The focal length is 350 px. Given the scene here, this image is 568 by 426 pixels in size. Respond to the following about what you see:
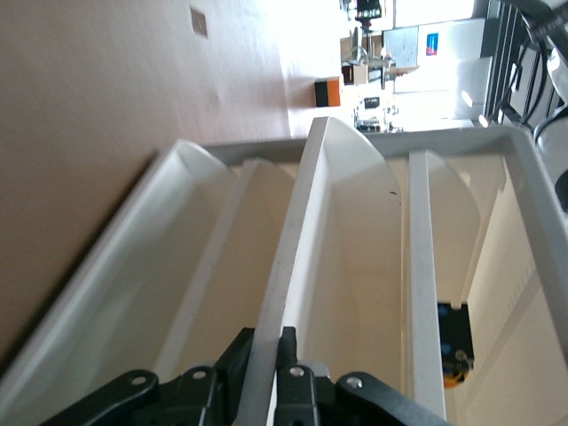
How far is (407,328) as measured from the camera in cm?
17.3

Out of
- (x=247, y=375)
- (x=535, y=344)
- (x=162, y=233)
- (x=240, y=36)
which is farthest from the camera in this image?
(x=240, y=36)

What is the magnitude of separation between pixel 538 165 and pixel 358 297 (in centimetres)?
18.5

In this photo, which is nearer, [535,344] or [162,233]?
[535,344]

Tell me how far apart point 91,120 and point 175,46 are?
0.131 meters

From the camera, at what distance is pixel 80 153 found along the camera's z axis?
8.93 inches

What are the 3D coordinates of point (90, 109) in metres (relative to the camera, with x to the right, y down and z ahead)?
(-0.134, -0.074, 0.234)

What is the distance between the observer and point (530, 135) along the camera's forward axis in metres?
0.228

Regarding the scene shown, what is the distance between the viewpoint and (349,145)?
24.9cm

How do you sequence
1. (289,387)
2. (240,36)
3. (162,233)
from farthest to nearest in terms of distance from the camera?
(240,36) > (162,233) > (289,387)

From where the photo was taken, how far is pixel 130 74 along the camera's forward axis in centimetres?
26.8

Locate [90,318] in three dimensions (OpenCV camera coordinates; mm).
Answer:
(-122, 63, 213)

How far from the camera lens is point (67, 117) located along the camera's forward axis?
8.53 inches

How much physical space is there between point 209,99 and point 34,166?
218 mm

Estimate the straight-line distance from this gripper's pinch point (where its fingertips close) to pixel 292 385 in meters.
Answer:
0.060

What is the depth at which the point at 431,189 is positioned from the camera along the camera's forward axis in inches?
10.59

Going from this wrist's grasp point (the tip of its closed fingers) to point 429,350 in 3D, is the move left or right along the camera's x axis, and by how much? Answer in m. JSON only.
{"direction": "right", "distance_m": 0.076}

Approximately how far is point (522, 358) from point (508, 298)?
0.041 meters

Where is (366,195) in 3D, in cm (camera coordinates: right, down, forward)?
(6.3, -1.7, 27.0)

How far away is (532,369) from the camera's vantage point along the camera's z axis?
0.674 ft

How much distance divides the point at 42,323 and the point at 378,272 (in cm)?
25.3

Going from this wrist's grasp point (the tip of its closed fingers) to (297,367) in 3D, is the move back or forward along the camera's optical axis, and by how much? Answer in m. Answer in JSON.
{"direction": "back", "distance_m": 0.046}

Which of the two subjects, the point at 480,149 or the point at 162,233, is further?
the point at 162,233

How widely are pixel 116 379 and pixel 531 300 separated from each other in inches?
8.89

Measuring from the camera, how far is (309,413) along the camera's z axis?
0.292ft

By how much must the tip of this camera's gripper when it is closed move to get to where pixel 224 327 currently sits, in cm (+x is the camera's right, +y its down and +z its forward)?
(-3.0, 0.9, 5.8)

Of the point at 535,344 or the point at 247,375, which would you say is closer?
the point at 247,375
